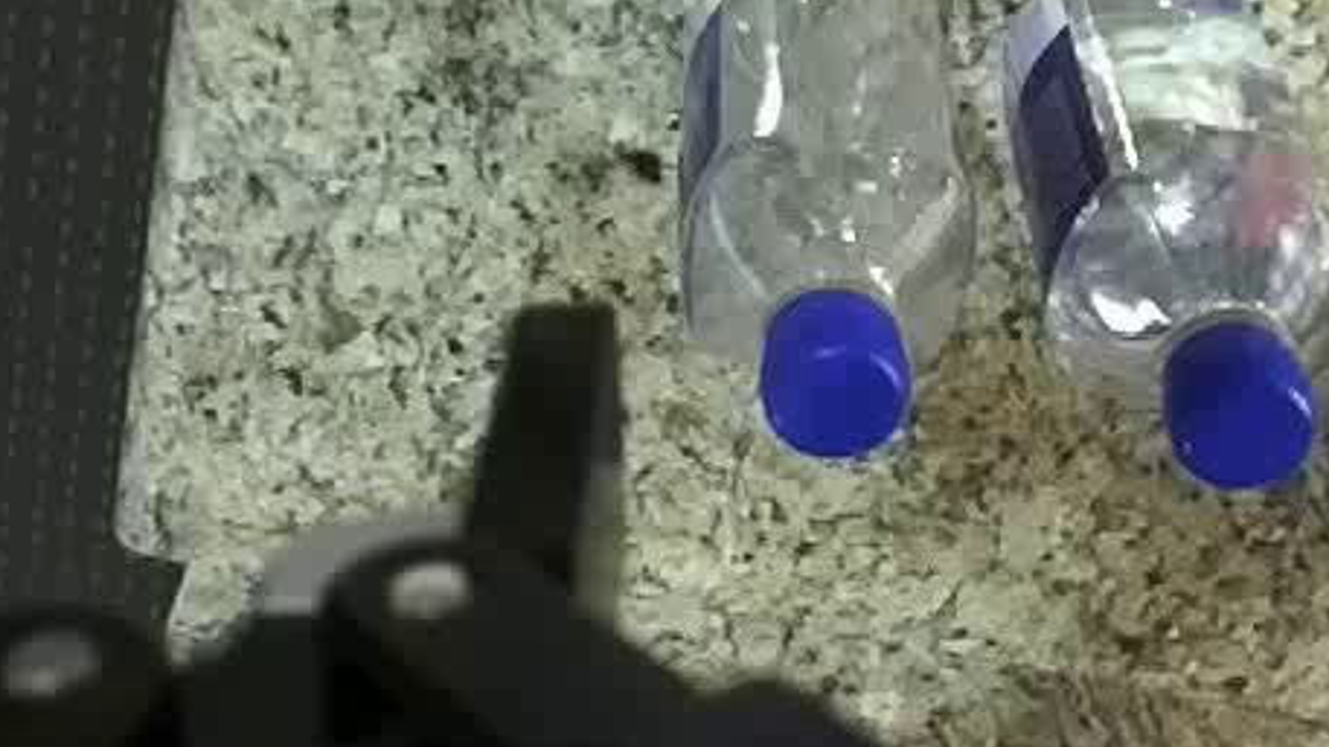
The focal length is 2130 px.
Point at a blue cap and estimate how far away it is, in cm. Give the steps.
Pixel: (833, 347)
Edges: (834, 292), (834, 457)
Span in the image = 457 - 292 = 165 px
True span ≈ 3.4 cm
Distance = focal length × true span / span in the image = 2130 × 3.4 / 165 = 43.9 cm
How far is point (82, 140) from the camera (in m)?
1.548
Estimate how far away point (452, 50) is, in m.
0.586
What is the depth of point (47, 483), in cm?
170.7
